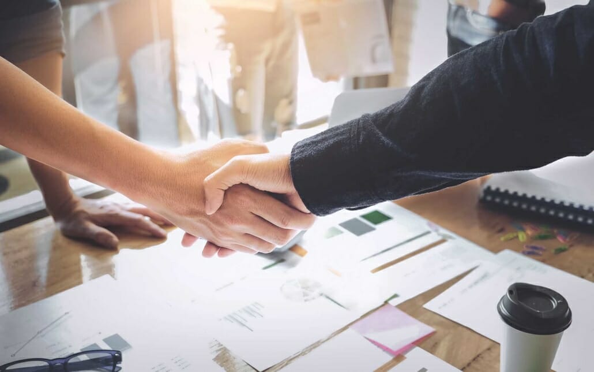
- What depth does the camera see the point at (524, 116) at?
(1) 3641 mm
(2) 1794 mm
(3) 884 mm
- (3)
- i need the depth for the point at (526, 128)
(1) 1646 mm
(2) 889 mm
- (2)
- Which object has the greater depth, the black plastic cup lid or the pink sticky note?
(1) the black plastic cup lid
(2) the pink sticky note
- (2)
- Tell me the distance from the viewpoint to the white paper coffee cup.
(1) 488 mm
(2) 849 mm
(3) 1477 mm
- (2)
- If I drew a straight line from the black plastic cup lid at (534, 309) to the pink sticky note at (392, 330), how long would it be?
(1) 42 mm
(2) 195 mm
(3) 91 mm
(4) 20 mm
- (2)
